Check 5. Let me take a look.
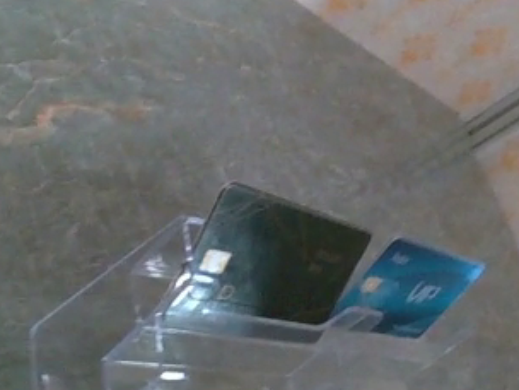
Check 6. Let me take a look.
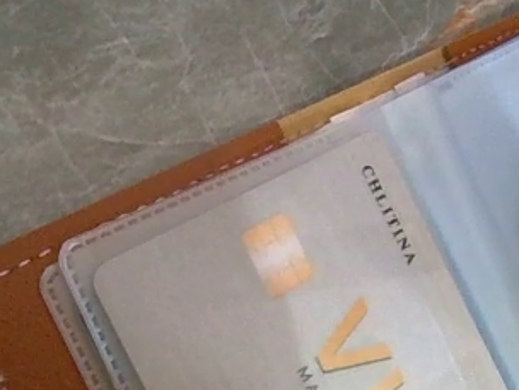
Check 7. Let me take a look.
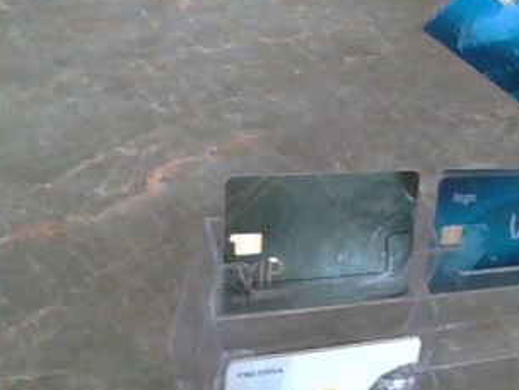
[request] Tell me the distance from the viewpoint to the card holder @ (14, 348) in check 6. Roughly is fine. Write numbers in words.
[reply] Three inches.
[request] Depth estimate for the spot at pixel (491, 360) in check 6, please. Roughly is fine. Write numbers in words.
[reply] Five inches.
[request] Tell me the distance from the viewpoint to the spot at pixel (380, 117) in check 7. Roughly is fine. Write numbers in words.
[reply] Twenty inches.
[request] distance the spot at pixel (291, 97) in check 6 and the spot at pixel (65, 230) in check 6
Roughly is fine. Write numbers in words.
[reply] Two inches.
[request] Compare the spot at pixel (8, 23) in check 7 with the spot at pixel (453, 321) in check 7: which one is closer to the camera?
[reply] The spot at pixel (453, 321) in check 7.
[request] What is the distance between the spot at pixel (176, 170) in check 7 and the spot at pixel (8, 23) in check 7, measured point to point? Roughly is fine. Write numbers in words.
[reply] Seven inches.
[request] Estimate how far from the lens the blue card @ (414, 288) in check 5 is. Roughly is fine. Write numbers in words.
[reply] Thirteen inches.
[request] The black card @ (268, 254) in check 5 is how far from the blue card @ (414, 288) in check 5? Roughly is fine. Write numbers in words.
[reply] Four inches.
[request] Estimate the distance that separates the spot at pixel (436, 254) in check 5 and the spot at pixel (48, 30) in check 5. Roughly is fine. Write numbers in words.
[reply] Ten inches.
